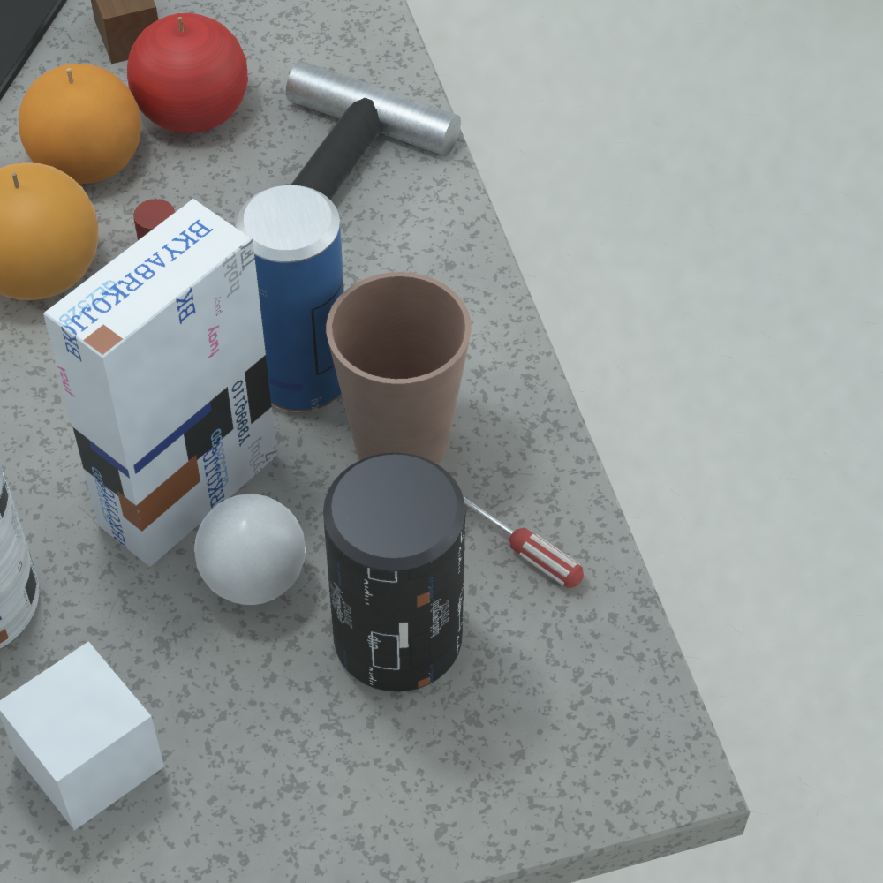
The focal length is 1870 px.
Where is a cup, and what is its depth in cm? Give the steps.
Location: (399, 345)
Edge pixels: (334, 363), (463, 370)
Size in pixels = √((463 − 334)² + (370 − 363)²) = 129 px
Real size ≈ 6.6 cm
Distance = focal length × real size / size in pixels = 1870 × 6.6 / 129 = 95.7 cm
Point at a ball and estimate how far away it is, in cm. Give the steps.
Location: (250, 549)
Edge pixels: (232, 601), (267, 496)
Size in pixels = √((267 − 232)² + (601 − 496)²) = 111 px
Real size ≈ 5.6 cm
Distance = focal length × real size / size in pixels = 1870 × 5.6 / 111 = 94.3 cm
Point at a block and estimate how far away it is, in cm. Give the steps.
Location: (122, 24)
Edge pixels: (100, 32), (157, 18)
Size in pixels = √((157 − 100)² + (32 − 18)²) = 59 px
Real size ≈ 3.8 cm
Distance = focal length × real size / size in pixels = 1870 × 3.8 / 59 = 120.4 cm
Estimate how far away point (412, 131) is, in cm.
115.3
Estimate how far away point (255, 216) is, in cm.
95.3
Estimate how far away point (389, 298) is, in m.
0.987
